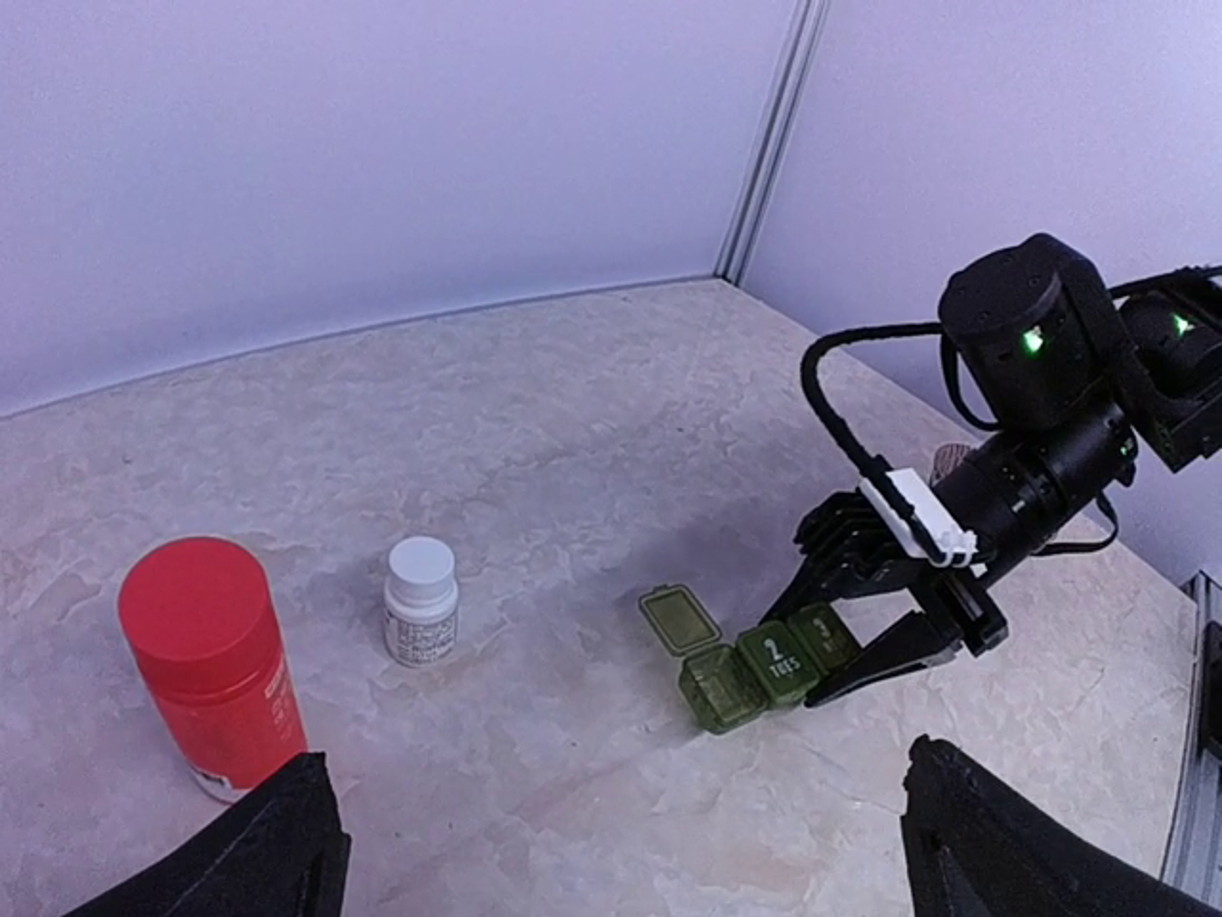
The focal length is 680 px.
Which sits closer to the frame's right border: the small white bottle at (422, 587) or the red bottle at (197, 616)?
the small white bottle
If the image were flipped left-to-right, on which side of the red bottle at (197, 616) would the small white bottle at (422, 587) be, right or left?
left
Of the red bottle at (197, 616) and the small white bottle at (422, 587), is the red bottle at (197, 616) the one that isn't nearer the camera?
no
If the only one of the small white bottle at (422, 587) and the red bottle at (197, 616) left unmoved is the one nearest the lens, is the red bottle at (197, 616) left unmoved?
yes
